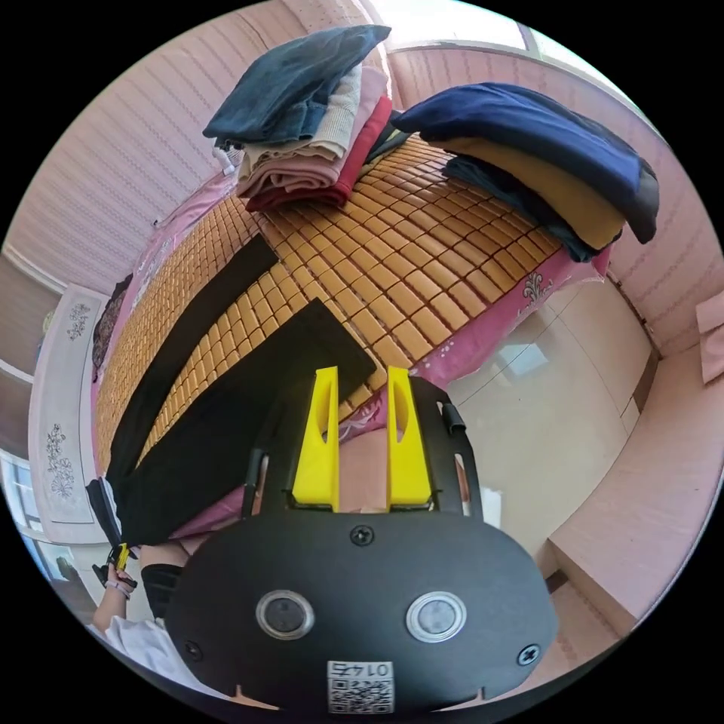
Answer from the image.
[request] The spot at pixel (367, 406) to the spot at pixel (537, 357), how far?
(A) 64 centimetres (B) 35 centimetres (C) 19 centimetres
[reply] A
[request] Tell me the distance from the viewpoint to the spot at pixel (276, 221).
(A) 28 centimetres (B) 45 centimetres
[reply] A
[request] how far is it the spot at pixel (438, 219) to the spot at pixel (308, 224)
(A) 17 centimetres (B) 11 centimetres
[reply] A
[request] camera to the spot at pixel (367, 406) distance pls
(A) 18 centimetres (B) 37 centimetres (C) 9 centimetres
[reply] A
[request] Distance of the spot at pixel (276, 221) relative to the spot at pixel (183, 403)?
(A) 21 centimetres (B) 32 centimetres (C) 14 centimetres
[reply] B
[request] I'd like the distance from the camera to the spot at pixel (537, 357).
(A) 53 centimetres (B) 13 centimetres (C) 107 centimetres (D) 26 centimetres
[reply] A
[request] quick q: the spot at pixel (183, 403) under 15 centimetres from the cam?
(A) Yes (B) No
[reply] B
